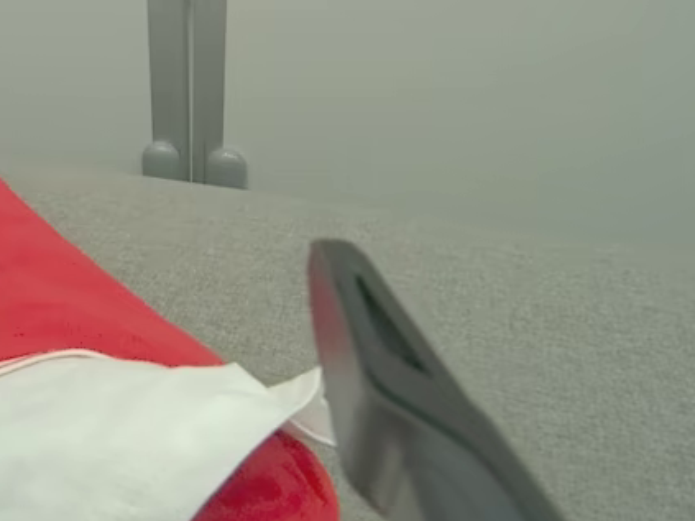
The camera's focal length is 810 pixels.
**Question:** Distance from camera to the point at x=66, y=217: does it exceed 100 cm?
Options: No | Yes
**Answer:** No

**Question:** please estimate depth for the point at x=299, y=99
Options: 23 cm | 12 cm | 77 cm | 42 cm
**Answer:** 77 cm

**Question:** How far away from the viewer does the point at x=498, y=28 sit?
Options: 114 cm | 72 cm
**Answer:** 72 cm

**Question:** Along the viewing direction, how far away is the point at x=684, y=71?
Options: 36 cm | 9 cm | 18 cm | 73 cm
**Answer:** 73 cm

